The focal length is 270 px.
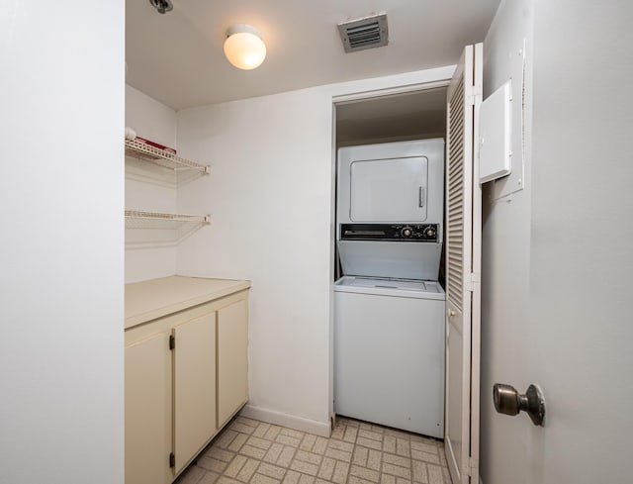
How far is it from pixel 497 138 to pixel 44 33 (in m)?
1.43

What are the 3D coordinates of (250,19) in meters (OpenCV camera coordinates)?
(-0.32, -1.10, 1.33)

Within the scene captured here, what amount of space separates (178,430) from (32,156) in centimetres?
148

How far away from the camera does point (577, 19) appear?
1.54 ft

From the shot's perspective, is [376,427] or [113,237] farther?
[376,427]

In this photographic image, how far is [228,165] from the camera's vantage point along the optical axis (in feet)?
7.16

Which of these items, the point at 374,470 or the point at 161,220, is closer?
the point at 374,470

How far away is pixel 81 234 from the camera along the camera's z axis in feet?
2.13

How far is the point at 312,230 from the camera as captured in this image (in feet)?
6.46

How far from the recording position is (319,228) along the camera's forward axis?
195 centimetres

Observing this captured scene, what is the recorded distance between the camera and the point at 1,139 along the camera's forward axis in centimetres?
51

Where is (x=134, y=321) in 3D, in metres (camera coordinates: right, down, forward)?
(-0.80, 0.35, 1.18)

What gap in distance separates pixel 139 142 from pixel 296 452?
2280mm

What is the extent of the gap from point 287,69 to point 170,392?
2011 millimetres

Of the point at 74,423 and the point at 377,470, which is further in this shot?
the point at 377,470

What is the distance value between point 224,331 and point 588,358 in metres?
1.78

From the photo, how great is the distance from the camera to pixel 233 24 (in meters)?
1.36

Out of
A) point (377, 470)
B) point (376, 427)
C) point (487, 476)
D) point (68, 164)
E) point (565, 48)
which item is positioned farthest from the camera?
point (376, 427)

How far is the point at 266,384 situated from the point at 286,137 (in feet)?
6.21

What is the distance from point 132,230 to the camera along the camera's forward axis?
2004 millimetres

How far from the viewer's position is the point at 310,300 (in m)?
1.98

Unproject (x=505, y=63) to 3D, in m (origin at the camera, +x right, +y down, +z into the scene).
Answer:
(0.81, -0.76, 1.16)

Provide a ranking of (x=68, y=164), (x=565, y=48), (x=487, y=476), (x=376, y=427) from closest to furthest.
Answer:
(x=565, y=48) → (x=68, y=164) → (x=487, y=476) → (x=376, y=427)
